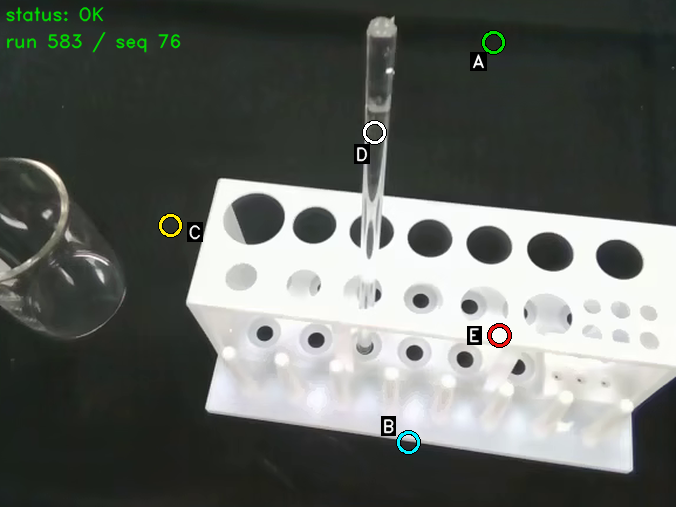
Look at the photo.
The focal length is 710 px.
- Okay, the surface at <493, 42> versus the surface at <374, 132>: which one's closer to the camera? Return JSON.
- {"result": "surface at <374, 132>"}
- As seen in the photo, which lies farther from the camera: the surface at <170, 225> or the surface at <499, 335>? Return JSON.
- {"result": "surface at <170, 225>"}
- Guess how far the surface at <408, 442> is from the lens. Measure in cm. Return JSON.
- {"result_cm": 39.0}
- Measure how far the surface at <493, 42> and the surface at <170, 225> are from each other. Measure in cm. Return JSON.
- {"result_cm": 25.9}
